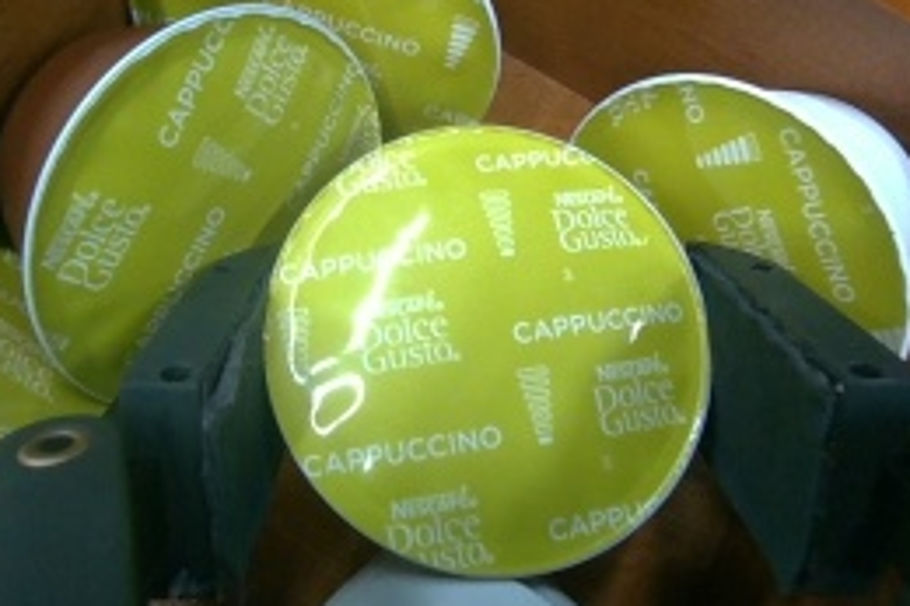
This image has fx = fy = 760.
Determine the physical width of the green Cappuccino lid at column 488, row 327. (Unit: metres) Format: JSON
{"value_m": 0.046}
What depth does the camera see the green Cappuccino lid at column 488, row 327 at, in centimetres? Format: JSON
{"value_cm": 7.7}
